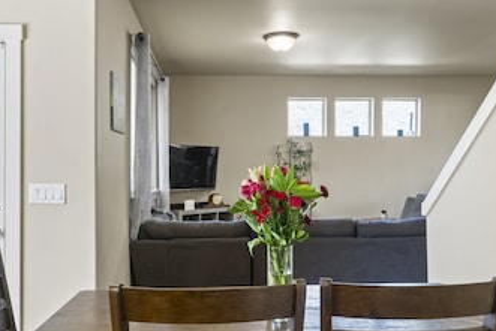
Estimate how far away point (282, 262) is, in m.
1.841
